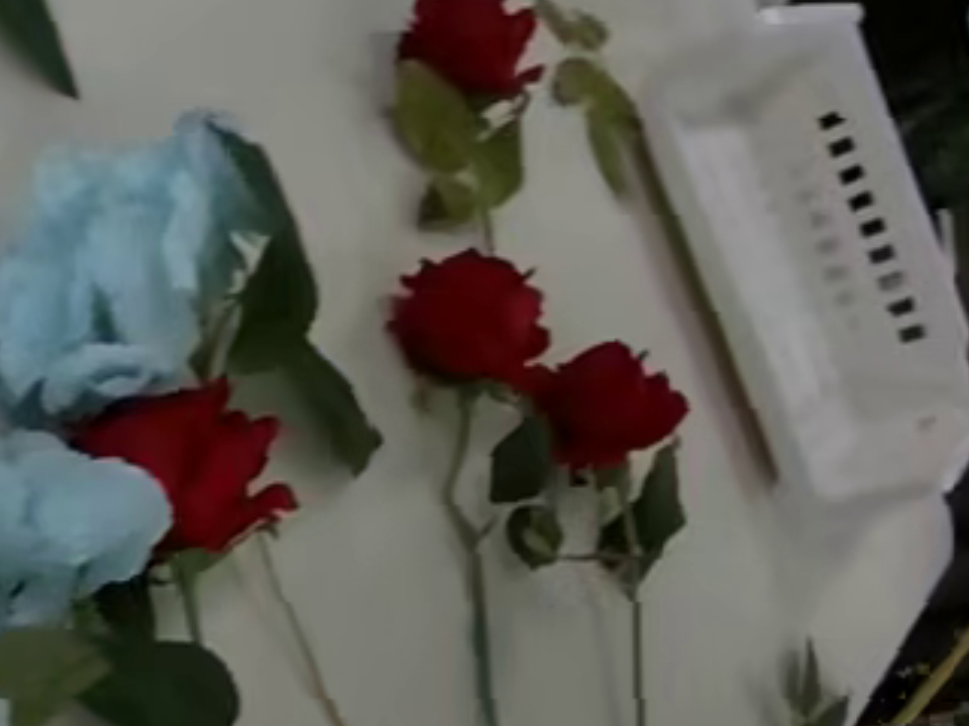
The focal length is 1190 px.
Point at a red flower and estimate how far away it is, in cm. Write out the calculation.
Pixel: (210, 461)
Edge pixels: (157, 397), (226, 545)
Apparent span = √((226 − 157)² + (545 − 397)²) = 163 px
True span ≈ 6.0 cm
Distance = focal length × true span / apparent span = 1190 × 6.0 / 163 = 43.8 cm
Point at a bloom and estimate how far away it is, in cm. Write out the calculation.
Pixel: (473, 37)
Edge pixels: (412, 10), (518, 54)
Apparent span = √((518 − 412)² + (54 − 10)²) = 115 px
True span ≈ 6.5 cm
Distance = focal length × true span / apparent span = 1190 × 6.5 / 115 = 67.3 cm
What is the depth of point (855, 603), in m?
0.980
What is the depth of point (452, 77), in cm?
66.6
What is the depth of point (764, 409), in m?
0.880
